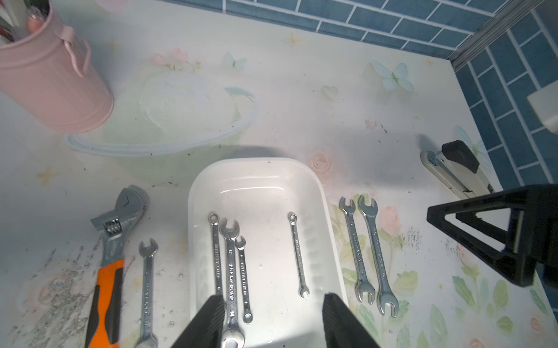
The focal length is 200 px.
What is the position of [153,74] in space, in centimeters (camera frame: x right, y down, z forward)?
(-19.6, -17.3, 32.1)

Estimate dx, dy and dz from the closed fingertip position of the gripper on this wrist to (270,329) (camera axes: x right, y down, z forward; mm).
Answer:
(-2, 121, 155)

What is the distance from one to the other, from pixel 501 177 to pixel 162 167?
74.2cm

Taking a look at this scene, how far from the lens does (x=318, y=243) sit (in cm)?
27.0

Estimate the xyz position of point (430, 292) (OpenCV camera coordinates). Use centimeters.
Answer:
(26.3, 16.5, 32.4)

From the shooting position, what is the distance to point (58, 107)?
0.230m

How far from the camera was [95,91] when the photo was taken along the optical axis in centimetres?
25.3

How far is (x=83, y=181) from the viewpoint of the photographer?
0.253 meters

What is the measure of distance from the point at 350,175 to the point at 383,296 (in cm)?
18.4

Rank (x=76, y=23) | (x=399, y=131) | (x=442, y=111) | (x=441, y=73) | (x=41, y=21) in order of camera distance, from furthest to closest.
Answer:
(x=441, y=73) → (x=442, y=111) → (x=399, y=131) → (x=76, y=23) → (x=41, y=21)

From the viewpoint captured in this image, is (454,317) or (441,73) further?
(441,73)

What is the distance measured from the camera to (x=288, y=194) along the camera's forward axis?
0.311 m

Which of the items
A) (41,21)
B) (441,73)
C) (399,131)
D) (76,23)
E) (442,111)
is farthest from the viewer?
(441,73)

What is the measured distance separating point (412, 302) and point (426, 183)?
0.214 m

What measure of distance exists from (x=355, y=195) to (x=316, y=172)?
0.259 feet

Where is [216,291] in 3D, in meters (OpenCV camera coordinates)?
(-0.070, 0.124, 0.247)

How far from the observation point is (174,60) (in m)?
0.339

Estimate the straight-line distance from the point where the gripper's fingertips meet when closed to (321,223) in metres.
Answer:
0.174

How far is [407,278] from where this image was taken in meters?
0.320

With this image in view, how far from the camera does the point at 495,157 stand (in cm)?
48.7

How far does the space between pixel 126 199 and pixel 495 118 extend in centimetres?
80.9

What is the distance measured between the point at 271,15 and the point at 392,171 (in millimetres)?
409

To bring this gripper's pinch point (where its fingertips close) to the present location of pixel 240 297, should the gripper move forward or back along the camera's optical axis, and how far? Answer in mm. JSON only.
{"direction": "forward", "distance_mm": 158}

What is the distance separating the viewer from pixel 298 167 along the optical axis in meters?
0.261

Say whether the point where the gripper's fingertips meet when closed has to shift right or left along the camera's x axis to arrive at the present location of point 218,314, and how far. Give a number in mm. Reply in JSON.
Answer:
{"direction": "left", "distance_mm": 23}

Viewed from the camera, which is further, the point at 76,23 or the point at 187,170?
the point at 76,23

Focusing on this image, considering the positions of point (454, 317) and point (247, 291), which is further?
point (454, 317)
